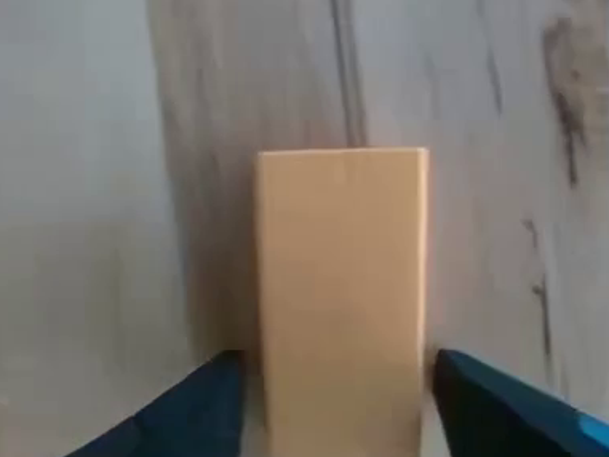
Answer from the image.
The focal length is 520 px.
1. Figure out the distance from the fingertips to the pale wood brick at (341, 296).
roughly 0.022 m
